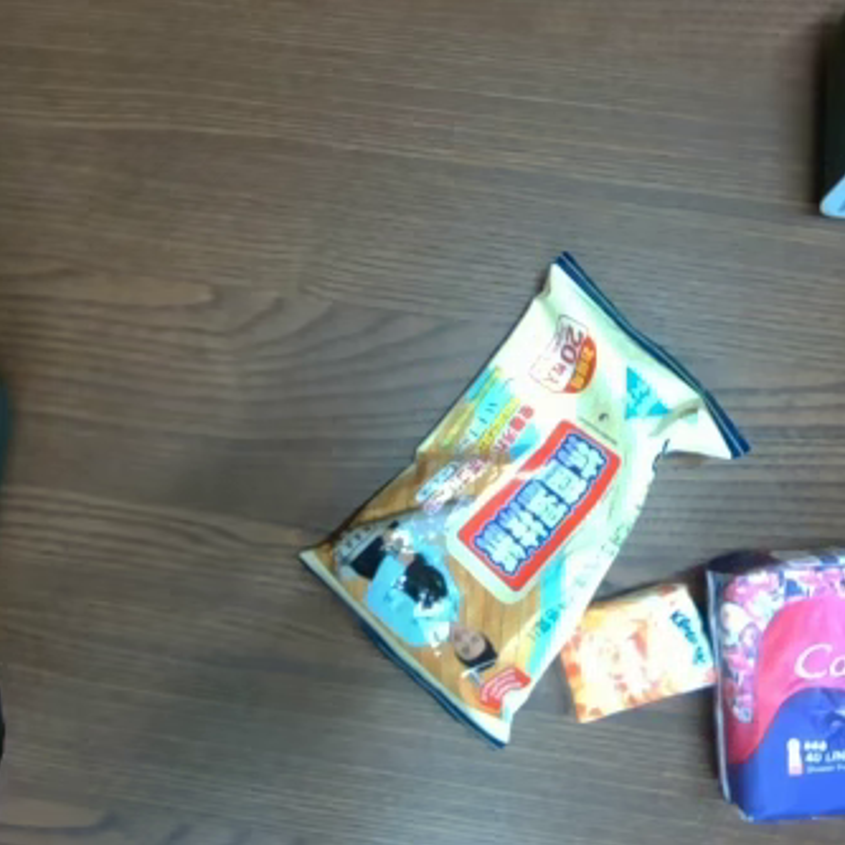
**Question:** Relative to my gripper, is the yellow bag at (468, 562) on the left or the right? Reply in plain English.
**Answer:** Hmm, right.

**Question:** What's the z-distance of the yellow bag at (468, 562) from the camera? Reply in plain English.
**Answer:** About 40.8 cm from the camera.

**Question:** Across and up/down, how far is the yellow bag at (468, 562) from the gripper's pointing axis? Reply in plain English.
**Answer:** The gripper should go 2.5 cm to the right and 17.5 cm down.

